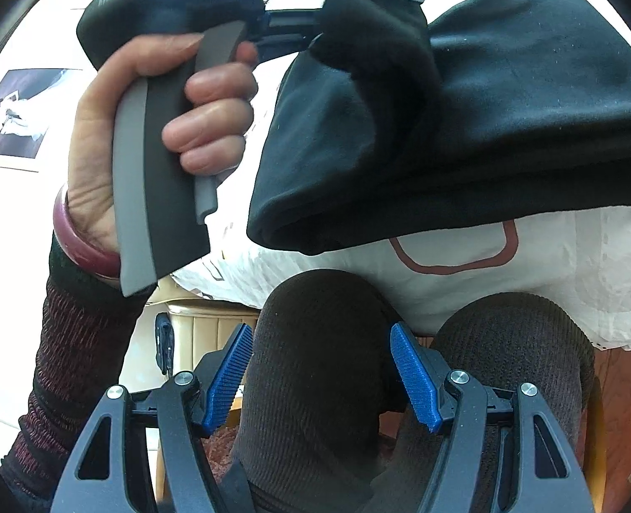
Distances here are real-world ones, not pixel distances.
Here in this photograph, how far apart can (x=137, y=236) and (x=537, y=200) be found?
0.531ft

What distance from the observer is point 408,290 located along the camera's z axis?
216 millimetres

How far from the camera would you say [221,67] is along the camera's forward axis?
7.2 cm

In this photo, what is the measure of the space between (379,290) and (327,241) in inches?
2.97

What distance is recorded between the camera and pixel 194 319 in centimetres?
100.1

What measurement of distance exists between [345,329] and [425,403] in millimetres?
142

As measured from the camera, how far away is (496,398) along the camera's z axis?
6.3cm

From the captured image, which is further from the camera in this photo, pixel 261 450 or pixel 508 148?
pixel 261 450

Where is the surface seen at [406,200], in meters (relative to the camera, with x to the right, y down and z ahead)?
(0.055, -0.034, 0.148)

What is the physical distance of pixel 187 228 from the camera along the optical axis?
0.088 metres

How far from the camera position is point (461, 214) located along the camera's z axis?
12.0 cm

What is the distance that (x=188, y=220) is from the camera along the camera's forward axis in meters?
0.088

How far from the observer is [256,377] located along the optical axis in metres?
0.205

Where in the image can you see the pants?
(508,106)

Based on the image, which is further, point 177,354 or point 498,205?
point 177,354

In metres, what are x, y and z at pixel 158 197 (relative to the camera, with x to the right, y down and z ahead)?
(-0.053, -0.020, 0.074)

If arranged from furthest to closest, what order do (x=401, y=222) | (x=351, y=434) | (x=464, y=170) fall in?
(x=351, y=434), (x=401, y=222), (x=464, y=170)

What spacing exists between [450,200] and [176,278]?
1.062 metres
